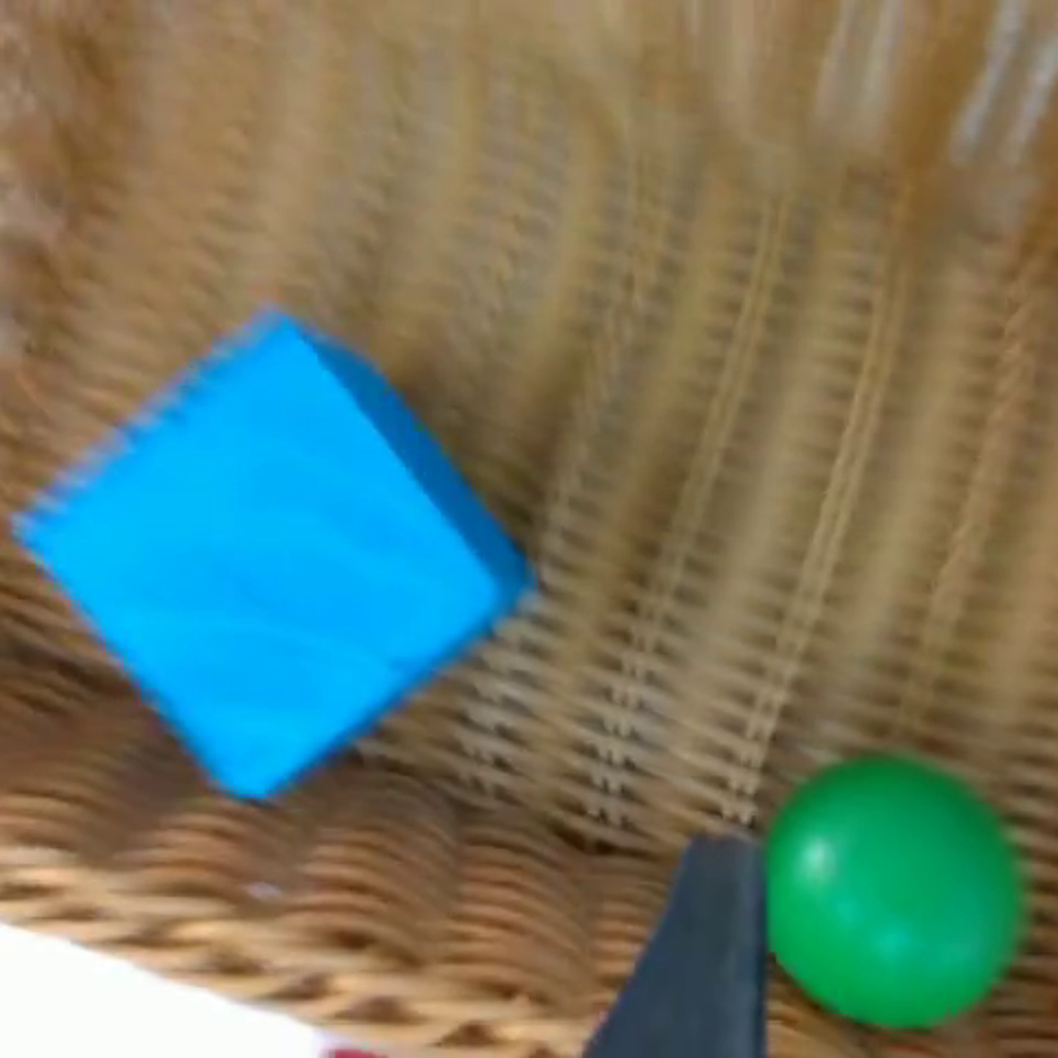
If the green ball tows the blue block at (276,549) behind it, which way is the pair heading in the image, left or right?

Right.

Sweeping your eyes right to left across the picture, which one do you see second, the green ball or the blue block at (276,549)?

The blue block.

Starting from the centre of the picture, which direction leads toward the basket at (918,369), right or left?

Right.

